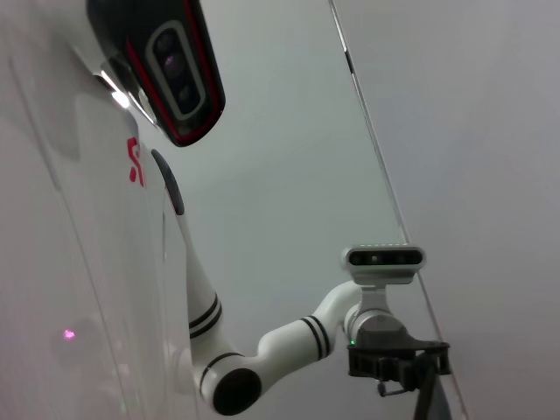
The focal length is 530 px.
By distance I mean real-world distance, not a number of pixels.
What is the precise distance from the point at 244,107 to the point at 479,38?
0.390m

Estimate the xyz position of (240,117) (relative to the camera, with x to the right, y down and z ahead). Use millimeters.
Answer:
(-77, -158, 890)

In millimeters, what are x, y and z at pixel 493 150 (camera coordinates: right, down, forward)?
(315, -92, 813)

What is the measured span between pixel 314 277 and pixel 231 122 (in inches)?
11.62

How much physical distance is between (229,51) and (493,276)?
1.855ft

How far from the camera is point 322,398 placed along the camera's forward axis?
79.2 cm

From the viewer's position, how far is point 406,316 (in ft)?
2.645

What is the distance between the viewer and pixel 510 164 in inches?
31.76

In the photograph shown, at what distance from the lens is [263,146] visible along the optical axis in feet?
2.874

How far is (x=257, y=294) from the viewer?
2.729ft

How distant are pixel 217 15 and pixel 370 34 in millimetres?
269

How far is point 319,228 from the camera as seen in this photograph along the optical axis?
840 mm

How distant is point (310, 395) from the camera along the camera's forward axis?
79.7cm

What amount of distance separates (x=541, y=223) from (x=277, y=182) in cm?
40.2

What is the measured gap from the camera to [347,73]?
2.893 feet

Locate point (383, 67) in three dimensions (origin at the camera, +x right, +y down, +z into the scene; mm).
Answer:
(159, -234, 866)

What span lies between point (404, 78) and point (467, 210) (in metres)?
0.234

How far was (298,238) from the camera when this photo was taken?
84.1cm
